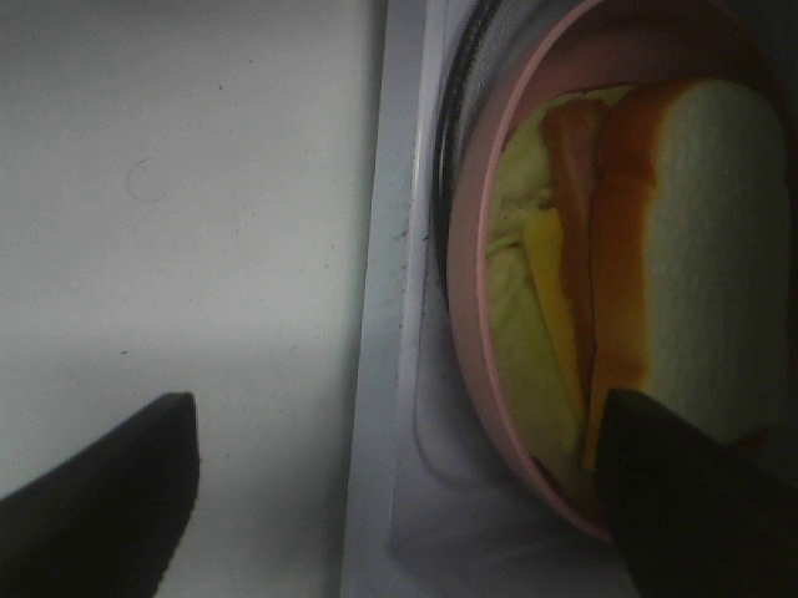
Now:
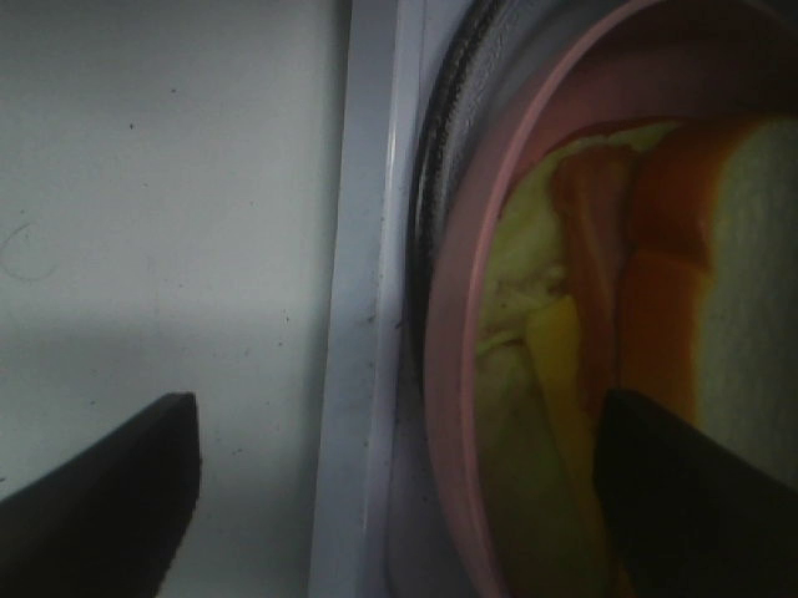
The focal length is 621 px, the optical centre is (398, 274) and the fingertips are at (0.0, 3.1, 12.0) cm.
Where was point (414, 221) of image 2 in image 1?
[439, 158]
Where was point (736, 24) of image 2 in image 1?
[685, 9]
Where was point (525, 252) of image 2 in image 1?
[522, 177]
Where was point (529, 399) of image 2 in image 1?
[524, 286]
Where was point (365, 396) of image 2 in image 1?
[400, 292]
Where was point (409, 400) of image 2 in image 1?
[432, 299]
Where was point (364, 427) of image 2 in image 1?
[399, 315]
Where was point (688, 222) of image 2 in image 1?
[642, 150]
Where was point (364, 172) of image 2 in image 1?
[399, 124]
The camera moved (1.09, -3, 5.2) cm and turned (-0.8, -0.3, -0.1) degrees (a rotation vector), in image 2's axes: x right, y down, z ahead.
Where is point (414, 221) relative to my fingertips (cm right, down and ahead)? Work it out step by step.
Same point in image 1: (439, 158)
Lens distortion: small
Without the rotation = (439, 158) rotated by (0.8, 0.3, 0.1) degrees = (443, 149)
Parallax in y = 149 - 221 = -72 px
Pixels from centre = 149 - 274 = -125 px
Depth = (focal length * move down - pixels from centre * move ahead) / parallax = (621 * (-3) - (-125) * 5.2) / (-72) = (-1863 - (-650)) / (-72) = -1213 / (-72) = 16.8 cm
Right of the camera = (x - centre x) * depth / focal length = (414 - 398) * 16.8 / 621 = 0.4 cm
Down from the camera = (y - centre y) * depth / focal length = (221 - 274) * 16.8 / 621 = -1.4 cm
Offset = (right, down, depth) - fingertips = (0.4, -1.4, 16.8) - (0.0, 3.1, 12.0) = (0.4, -4.5, 4.8) cm
Between the fingers? no
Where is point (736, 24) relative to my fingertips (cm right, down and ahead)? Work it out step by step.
Same point in image 1: (685, 9)
Lens distortion: small
Without the rotation = (685, 9) rotated by (0.8, 0.3, 0.1) degrees = (691, -1)
Parallax in x = 691 - 736 = -45 px
Pixels from centre = 691 - 398 = 293 px
Depth = (focal length * move right - pixels from centre * move ahead) / parallax = (621 * 1.09 - 293 * 5.2) / (-45) = (676.89 - 1523.6) / (-45) = -846.71 / (-45) = 18.8 cm
Right of the camera: about 10.1 cm
Down from the camera: about -7.5 cm
Offset = (right, down, depth) - fingertips = (10.1, -7.5, 18.8) - (0.0, 3.1, 12.0) = (10.1, -10.6, 6.8) cm
Between the fingers? no
